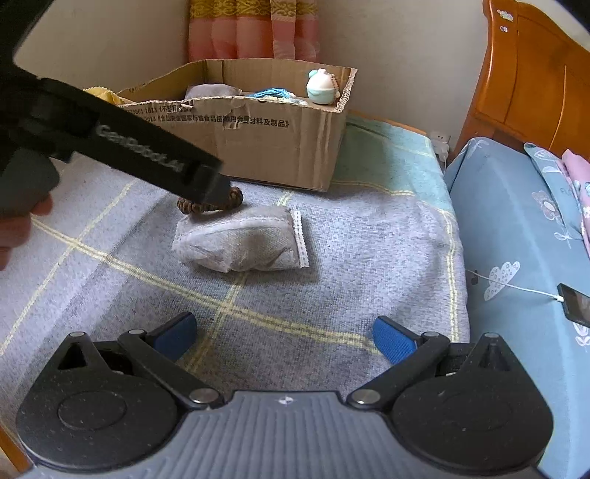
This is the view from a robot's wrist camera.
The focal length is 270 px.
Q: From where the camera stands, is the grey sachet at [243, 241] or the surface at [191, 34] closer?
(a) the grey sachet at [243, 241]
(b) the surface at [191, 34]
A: (a) the grey sachet at [243, 241]
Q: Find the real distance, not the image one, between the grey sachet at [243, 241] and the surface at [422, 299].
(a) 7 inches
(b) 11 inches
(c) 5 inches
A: (c) 5 inches
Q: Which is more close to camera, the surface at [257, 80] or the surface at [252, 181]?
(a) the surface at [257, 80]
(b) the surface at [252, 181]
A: (b) the surface at [252, 181]
